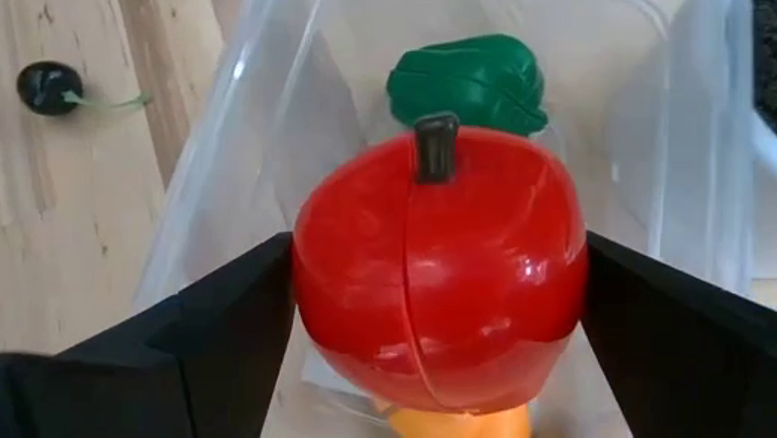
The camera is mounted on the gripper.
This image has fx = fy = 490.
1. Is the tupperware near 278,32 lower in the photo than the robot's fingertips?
No.
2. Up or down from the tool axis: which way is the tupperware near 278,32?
The gripper should go up.
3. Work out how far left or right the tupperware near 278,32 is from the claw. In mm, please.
Best guess: 63 mm to the left.
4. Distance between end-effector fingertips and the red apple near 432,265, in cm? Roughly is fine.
3 cm, roughly.
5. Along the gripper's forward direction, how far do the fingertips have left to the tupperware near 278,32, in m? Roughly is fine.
0.14 m or so.
